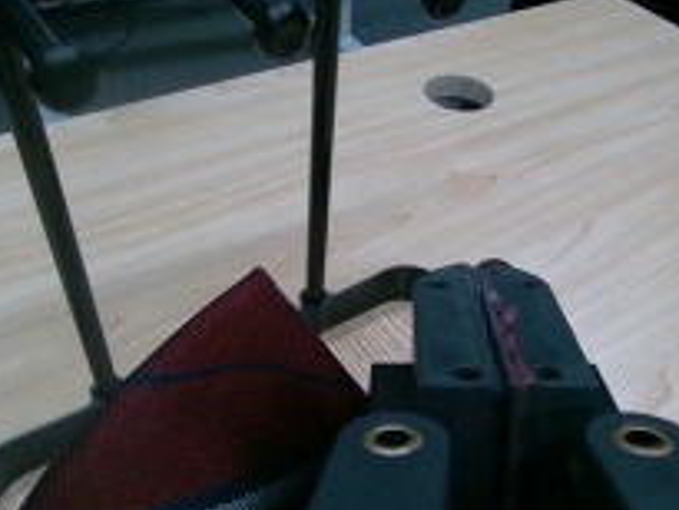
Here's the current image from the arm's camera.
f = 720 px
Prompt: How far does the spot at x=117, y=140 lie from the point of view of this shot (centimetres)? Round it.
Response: Estimated at 44 cm.

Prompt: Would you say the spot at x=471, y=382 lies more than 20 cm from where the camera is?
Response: No.

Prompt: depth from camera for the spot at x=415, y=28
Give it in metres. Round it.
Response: Approximately 2.04 m.

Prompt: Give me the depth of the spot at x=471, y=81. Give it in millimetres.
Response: 518 mm or so.

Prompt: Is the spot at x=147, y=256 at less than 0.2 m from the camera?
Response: No.

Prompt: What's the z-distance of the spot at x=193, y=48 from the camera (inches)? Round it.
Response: I'd estimate 74 in.

